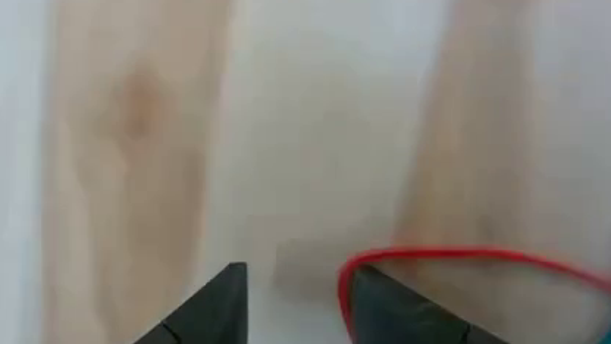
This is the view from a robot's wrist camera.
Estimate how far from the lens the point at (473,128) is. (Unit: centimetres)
About 9.6 cm.
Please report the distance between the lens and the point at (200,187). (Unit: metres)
I'd estimate 0.101 m.
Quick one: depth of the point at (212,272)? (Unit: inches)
Approximately 4.1 in.
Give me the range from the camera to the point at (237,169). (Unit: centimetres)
It's about 10.0 cm away.
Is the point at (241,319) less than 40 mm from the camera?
no
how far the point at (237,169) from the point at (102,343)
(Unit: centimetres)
Around 5.4 cm, point to point.
